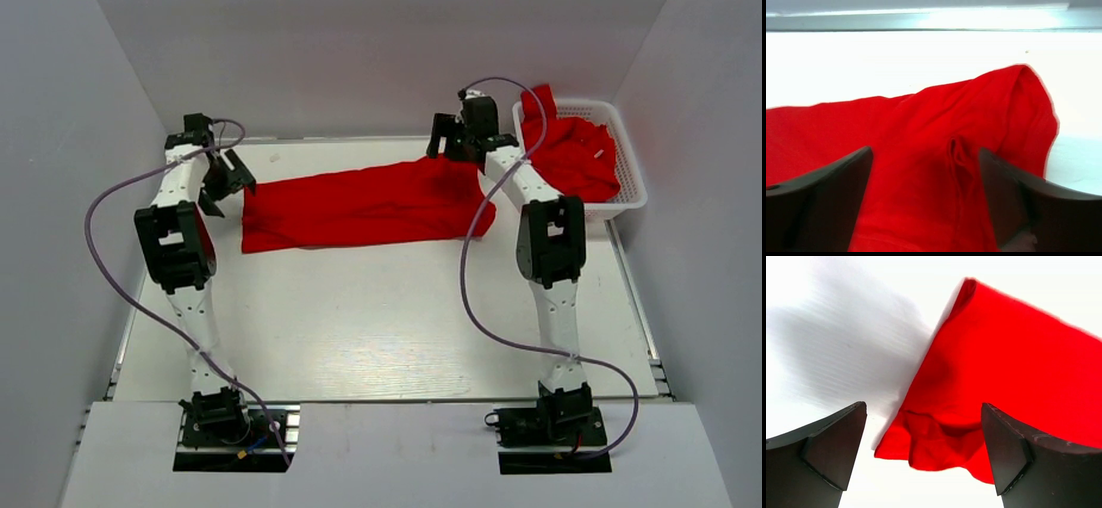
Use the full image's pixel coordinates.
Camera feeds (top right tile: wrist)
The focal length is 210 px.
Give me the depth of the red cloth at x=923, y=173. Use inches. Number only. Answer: 9.1
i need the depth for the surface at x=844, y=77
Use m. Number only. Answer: 0.272
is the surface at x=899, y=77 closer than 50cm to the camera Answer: Yes.
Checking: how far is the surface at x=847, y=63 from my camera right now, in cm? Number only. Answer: 27.2
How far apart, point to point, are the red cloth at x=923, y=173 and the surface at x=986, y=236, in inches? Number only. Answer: 3.6
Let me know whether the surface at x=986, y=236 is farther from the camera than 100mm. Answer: Yes.
